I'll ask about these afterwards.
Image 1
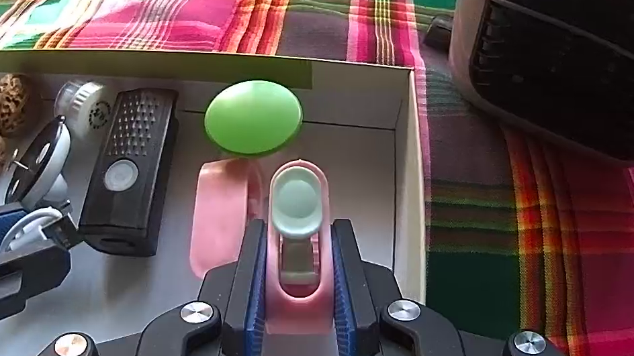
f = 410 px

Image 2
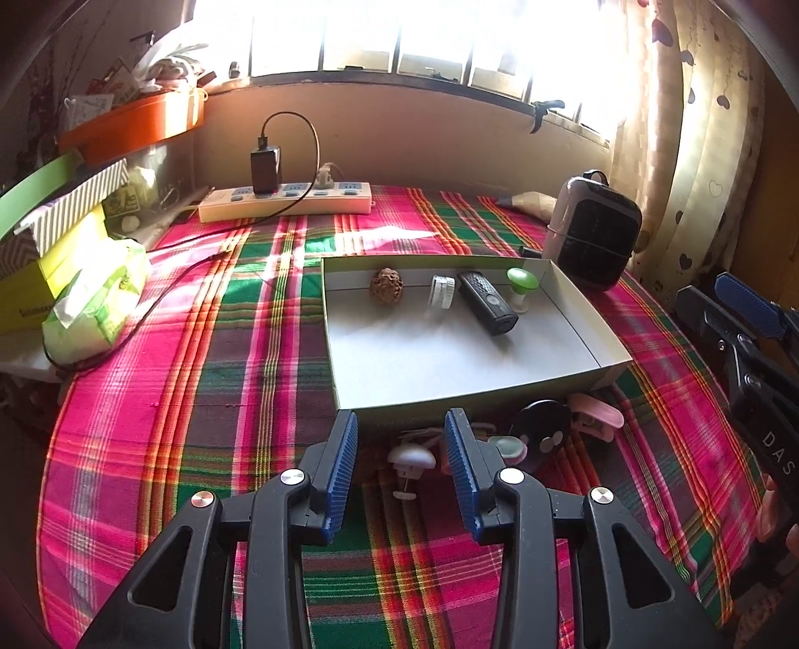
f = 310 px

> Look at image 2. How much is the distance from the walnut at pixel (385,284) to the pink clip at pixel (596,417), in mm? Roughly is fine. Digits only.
188
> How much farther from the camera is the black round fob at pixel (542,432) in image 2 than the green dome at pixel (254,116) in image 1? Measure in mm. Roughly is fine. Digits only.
34
